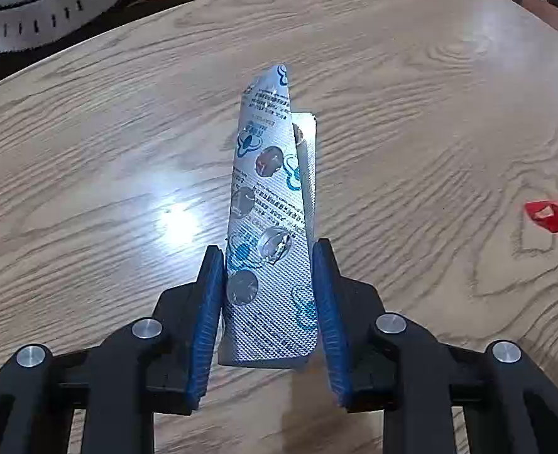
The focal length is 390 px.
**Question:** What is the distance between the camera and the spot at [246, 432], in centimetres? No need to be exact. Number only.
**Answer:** 18

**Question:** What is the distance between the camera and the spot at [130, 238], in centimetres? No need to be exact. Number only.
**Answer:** 23

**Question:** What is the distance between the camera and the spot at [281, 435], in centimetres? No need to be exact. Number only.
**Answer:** 18

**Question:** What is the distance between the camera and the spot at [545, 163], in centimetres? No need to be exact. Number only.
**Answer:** 26

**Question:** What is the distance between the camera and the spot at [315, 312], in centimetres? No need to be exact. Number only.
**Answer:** 11

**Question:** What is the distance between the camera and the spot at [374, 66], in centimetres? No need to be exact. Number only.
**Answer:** 31

